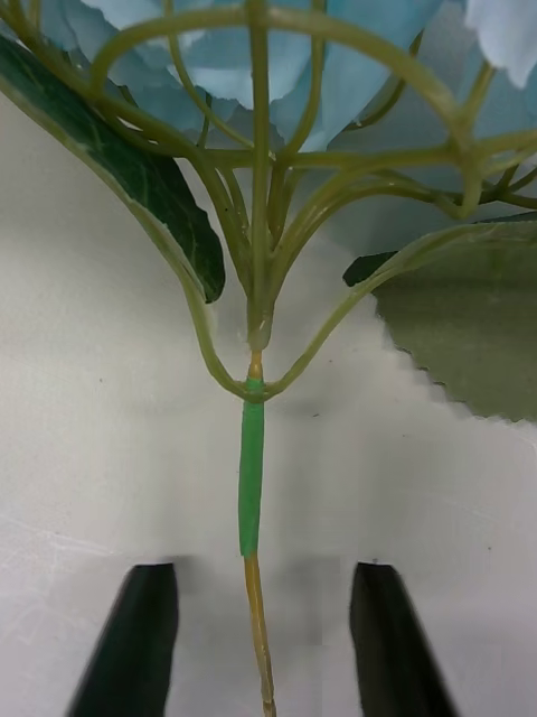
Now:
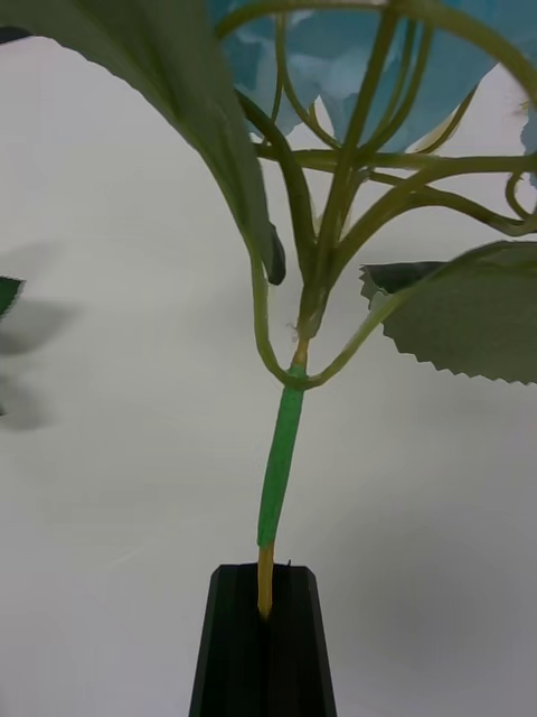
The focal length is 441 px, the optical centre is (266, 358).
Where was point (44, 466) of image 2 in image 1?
out of view
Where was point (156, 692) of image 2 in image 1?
out of view
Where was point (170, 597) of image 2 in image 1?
out of view
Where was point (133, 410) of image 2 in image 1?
out of view
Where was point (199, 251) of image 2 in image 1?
out of view
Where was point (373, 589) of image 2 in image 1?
out of view
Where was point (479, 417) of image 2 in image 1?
[353, 483]
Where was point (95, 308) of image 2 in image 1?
out of view
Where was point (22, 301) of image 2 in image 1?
out of view
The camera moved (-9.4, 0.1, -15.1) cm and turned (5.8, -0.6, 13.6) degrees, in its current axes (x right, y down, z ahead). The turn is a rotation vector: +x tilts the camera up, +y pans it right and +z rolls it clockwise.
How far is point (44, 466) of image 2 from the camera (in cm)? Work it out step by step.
Same point in image 1: out of view, so can't triangulate
Depth ≈ 24.9 cm
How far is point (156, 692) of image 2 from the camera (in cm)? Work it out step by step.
Same point in image 1: out of view, so can't triangulate
Depth ≈ 25.2 cm
